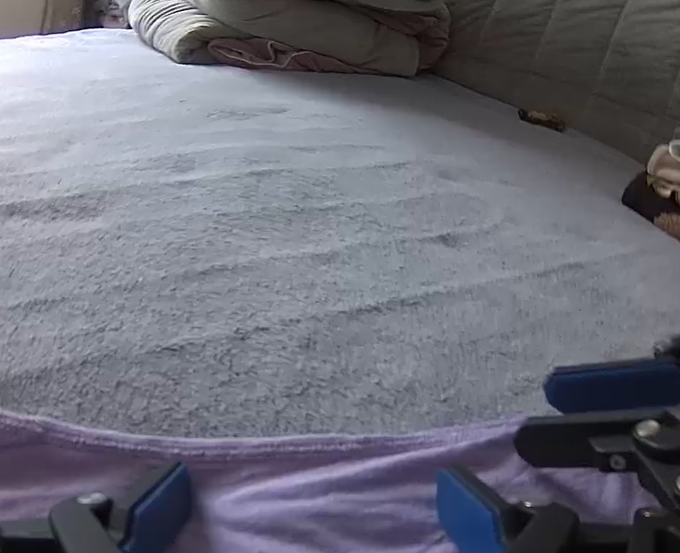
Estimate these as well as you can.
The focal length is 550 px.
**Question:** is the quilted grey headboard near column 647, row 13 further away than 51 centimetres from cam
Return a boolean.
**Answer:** true

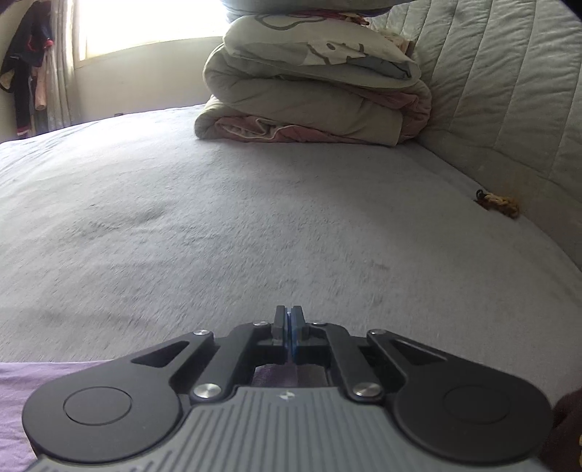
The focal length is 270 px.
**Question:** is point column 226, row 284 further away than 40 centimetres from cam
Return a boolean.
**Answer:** false

